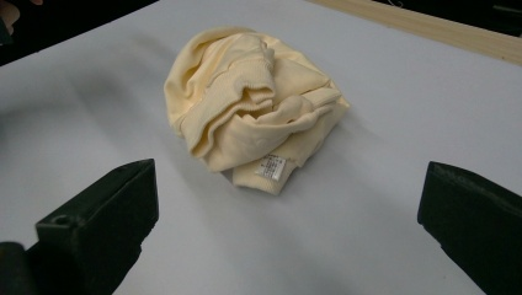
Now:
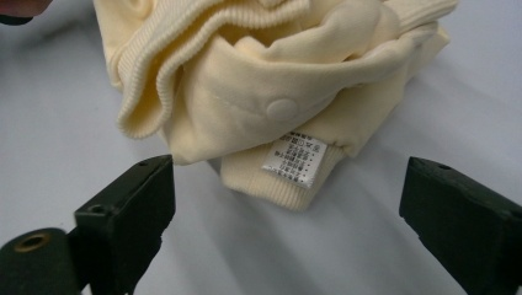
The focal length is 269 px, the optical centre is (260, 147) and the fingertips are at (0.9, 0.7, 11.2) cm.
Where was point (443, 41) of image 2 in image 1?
[346, 107]
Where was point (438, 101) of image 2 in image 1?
[350, 137]
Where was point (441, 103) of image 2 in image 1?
[351, 138]
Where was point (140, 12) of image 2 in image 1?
[187, 95]
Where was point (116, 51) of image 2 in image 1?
[178, 116]
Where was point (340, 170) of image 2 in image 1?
[296, 174]
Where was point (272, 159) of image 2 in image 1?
[259, 168]
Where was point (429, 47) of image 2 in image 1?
[337, 111]
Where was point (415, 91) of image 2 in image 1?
[337, 132]
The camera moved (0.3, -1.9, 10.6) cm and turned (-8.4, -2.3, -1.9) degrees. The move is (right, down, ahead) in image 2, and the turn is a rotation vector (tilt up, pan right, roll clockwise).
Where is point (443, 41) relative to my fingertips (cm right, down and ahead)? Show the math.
Same point in image 1: (346, 107)
Lens distortion: small
With the camera's turn undone = (346, 107) rotated by (8.4, 2.3, 1.9) degrees = (363, 68)
Disparity in x = 363 - 443 = -80 px
Pixels from centre = 363 - 260 = 103 px
Depth = (focal length * move right - pixels from centre * move ahead) / disparity = (269 * 0.3 - 103 * 10.6) / (-80) = (80.7 - 1091.8) / (-80) = -1011.1 / (-80) = 12.6 cm
Right of the camera = (x - centre x) * depth / focal length = (443 - 260) * 12.6 / 269 = 8.6 cm
Down from the camera = (y - centre y) * depth / focal length = (41 - 147) * 12.6 / 269 = -5.0 cm
From the fingertips = (right, down, depth) - fingertips = (8.6, -5.0, 12.6) - (0.9, 0.7, 11.2) = (7.7, -5.7, 1.4) cm
Between the fingers? no
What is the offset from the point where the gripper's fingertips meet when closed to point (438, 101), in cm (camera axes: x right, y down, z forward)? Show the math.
Same point in image 1: (350, 137)
Lens distortion: small
With the camera's turn undone = (350, 137) rotated by (8.4, 2.3, 1.9) degrees = (365, 100)
Disparity in x = 365 - 438 = -73 px
Pixels from centre = 365 - 260 = 105 px
Depth = (focal length * move right - pixels from centre * move ahead) / disparity = (269 * 0.3 - 105 * 10.6) / (-73) = (80.7 - 1113) / (-73) = -1032.3 / (-73) = 14.1 cm
Right of the camera ≈ 9.5 cm
Down from the camera ≈ -2.4 cm
From the fingertips = (right, down, depth) - fingertips = (9.5, -2.4, 14.1) - (0.9, 0.7, 11.2) = (8.6, -3.1, 2.9) cm
Between the fingers? no
